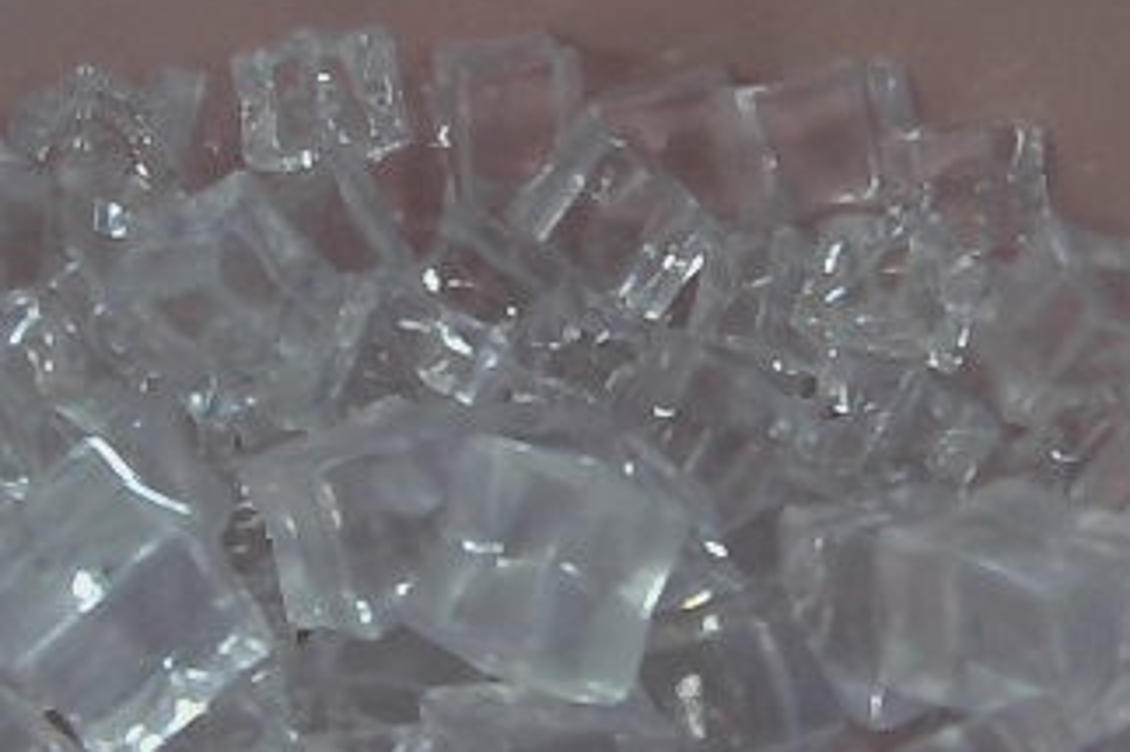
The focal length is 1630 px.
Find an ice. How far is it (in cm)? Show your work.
Location: (540, 578)
Opposite edges: (442, 530), (653, 607)
Apparent size = √((653 − 442)² + (607 − 530)²) = 225 px
True size ≈ 2.5 cm
Distance from the camera = focal length × true size ÷ apparent size = 1630 × 2.5 ÷ 225 = 18.1 cm
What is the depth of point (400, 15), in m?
0.261
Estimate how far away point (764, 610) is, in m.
0.180
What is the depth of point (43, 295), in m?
0.205
